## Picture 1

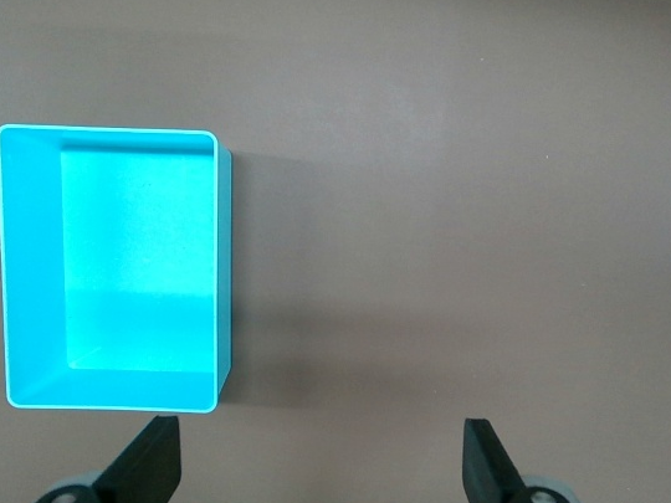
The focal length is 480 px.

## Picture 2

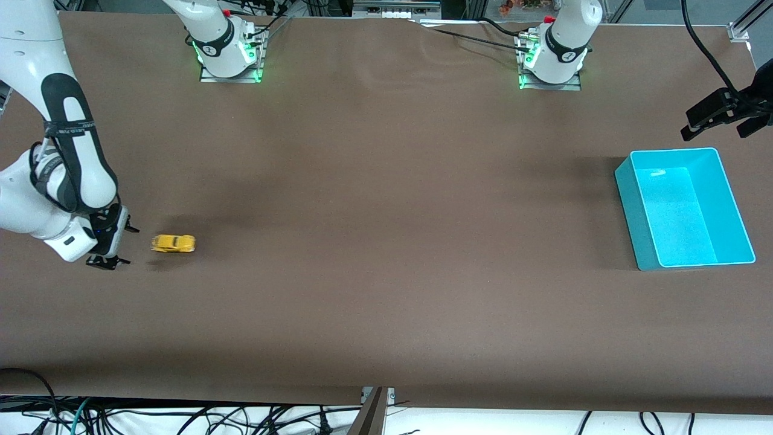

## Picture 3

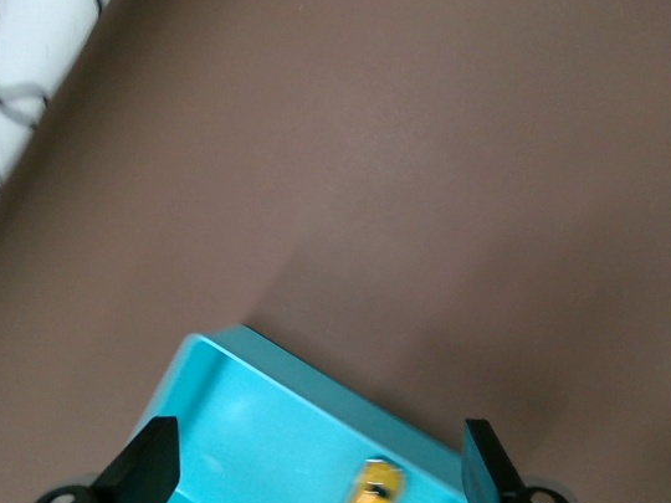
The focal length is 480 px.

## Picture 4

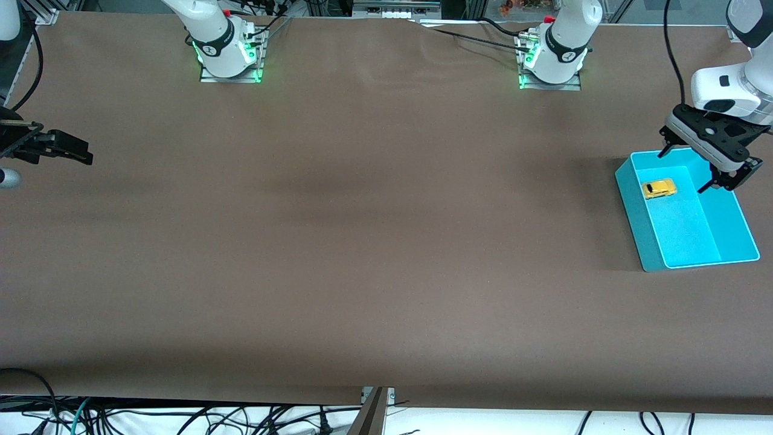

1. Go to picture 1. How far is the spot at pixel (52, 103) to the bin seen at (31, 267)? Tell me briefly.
Around 0.213m.
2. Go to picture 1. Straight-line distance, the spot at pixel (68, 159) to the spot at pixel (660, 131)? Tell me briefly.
Close to 0.771m.
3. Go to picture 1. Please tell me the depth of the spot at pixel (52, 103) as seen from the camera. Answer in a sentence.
I'd estimate 0.626m.
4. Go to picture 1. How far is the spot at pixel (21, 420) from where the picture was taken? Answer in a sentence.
It's roughly 0.679m from the lens.
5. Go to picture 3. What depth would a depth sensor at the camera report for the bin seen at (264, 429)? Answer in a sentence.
It's 0.553m away.
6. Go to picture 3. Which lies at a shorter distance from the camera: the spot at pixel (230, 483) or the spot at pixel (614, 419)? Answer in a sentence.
Pretty sure it's the spot at pixel (614, 419).
